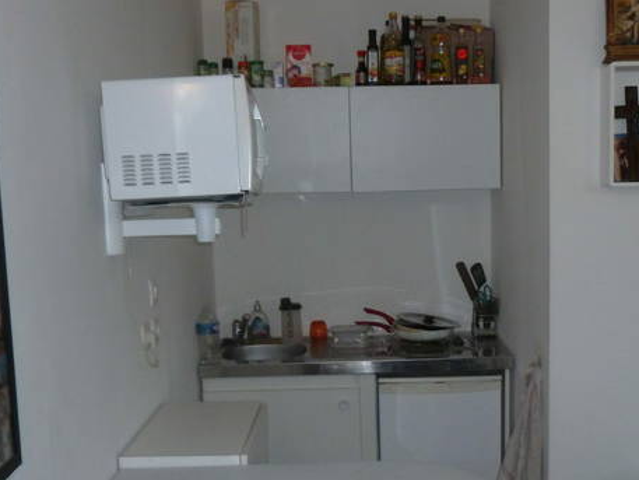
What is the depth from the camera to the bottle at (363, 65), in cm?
354.1
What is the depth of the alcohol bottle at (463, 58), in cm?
356.7
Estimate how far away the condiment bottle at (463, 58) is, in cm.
356.7
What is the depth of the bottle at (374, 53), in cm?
358.0
